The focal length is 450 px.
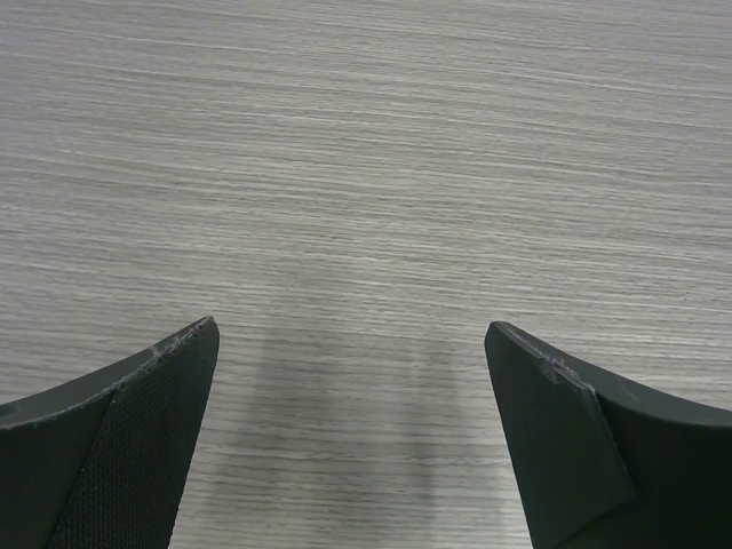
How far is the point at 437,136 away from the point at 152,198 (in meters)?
0.152

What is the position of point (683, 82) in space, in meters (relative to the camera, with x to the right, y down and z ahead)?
(0.199, -0.122, 0.279)

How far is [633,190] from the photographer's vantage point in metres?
0.241

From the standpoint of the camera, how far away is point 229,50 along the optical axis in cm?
26.5

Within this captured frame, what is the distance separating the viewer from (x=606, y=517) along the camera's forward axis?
0.082 m

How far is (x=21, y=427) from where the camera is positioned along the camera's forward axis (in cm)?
6.5

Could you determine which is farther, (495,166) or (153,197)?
(495,166)

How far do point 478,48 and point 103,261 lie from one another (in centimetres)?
24.6

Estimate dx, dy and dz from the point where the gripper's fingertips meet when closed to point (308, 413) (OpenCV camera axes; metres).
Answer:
(-0.021, 0.038, 0.034)

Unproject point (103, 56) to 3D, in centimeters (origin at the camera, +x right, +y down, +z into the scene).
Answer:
(-15.3, -12.8, 25.7)

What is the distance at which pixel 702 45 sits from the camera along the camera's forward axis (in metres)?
0.294

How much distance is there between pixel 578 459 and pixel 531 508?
33 millimetres

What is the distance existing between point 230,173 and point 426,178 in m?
0.101

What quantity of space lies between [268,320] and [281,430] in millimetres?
47

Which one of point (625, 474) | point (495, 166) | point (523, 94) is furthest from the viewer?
point (523, 94)

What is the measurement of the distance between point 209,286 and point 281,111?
0.109m

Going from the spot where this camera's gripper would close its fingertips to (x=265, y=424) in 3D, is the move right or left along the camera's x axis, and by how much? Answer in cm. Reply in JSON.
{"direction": "left", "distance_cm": 3.8}

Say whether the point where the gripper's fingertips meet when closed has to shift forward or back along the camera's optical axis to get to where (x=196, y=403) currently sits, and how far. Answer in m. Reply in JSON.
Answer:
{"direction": "back", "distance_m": 0.019}

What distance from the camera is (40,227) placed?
21.0cm

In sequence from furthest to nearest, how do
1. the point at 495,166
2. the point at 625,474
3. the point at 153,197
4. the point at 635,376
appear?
the point at 495,166 → the point at 153,197 → the point at 635,376 → the point at 625,474

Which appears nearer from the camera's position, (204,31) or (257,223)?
(257,223)

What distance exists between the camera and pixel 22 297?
195 mm

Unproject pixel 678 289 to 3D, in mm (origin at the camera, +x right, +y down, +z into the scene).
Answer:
(153, 6, 218)

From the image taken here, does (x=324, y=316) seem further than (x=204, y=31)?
No

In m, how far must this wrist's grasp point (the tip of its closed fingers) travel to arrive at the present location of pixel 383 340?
0.051

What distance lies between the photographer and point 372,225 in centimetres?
22.2

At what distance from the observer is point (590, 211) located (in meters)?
0.234
